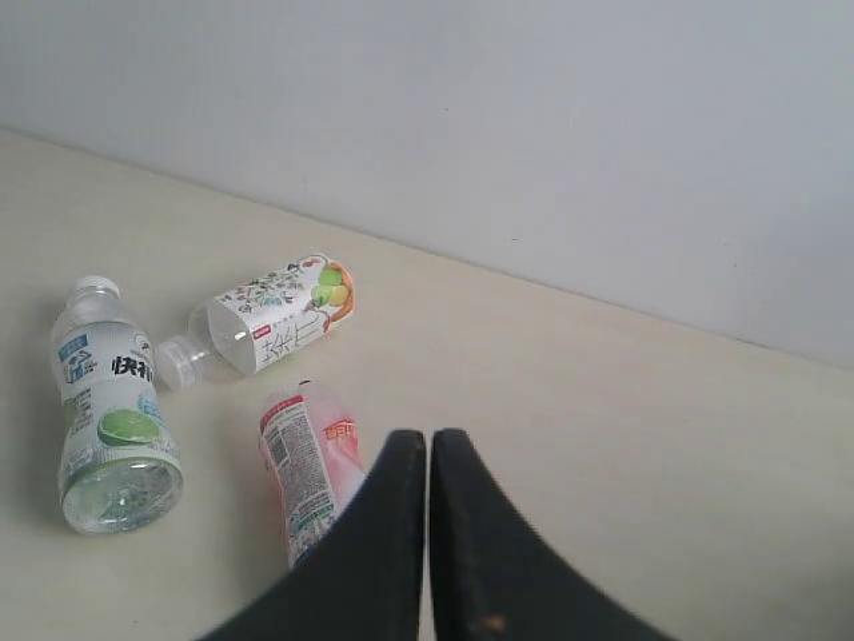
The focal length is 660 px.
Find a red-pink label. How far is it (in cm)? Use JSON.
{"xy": [304, 465], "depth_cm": 41.2}
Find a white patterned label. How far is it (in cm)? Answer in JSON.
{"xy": [274, 319], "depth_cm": 53.1}
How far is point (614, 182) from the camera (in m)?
0.613
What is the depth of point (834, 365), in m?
0.653
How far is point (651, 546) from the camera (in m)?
0.466
